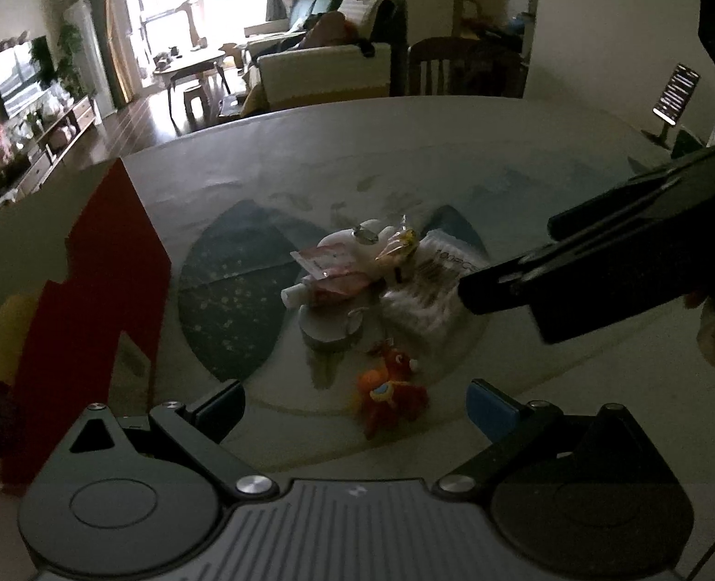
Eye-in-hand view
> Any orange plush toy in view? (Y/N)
Y
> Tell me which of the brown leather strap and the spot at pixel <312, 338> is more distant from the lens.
brown leather strap not visible
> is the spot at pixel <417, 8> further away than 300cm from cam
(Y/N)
N
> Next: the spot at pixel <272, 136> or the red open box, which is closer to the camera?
the red open box
